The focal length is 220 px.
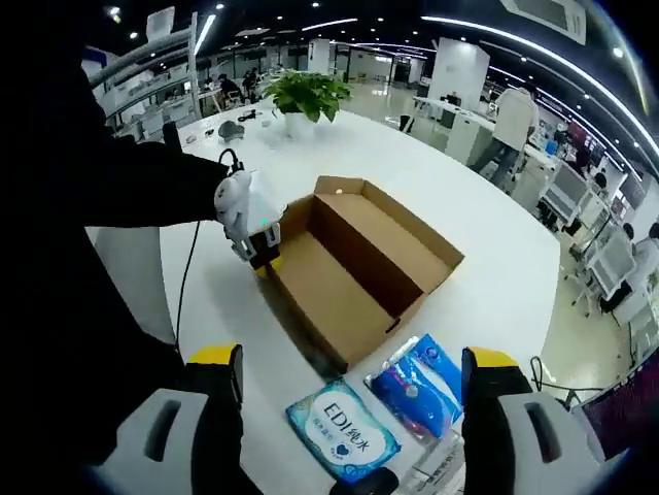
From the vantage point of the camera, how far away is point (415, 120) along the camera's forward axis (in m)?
3.653

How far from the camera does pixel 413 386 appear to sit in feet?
0.773

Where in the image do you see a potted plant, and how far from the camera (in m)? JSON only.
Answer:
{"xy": [306, 95], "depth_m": 0.683}

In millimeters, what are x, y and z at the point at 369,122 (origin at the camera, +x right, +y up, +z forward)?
(140, 769, 1121)

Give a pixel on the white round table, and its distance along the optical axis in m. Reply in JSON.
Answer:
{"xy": [453, 195], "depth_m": 0.657}

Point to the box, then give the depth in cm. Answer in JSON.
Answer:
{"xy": [355, 267], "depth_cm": 41.3}

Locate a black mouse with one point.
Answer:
(369,483)

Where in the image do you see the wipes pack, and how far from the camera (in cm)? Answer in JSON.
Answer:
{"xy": [343, 432], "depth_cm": 19.3}

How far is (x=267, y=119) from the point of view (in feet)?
3.557

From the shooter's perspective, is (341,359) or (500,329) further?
(500,329)

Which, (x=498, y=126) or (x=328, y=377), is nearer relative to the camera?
(x=328, y=377)

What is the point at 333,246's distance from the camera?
0.446 m

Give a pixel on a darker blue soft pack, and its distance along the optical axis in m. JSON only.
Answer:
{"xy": [417, 385], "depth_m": 0.236}

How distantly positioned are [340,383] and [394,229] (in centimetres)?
32.0

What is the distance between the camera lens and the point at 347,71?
512.0 centimetres

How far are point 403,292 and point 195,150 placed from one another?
1111 mm

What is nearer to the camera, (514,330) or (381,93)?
(514,330)

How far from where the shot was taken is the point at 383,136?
0.954 meters

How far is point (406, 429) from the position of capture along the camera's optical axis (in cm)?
23.8

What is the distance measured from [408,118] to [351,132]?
308.9 cm

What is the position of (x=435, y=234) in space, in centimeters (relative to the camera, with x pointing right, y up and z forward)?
(18.8, 3.6, 42.9)

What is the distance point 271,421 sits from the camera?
0.232 meters

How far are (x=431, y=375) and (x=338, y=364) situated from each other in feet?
0.436
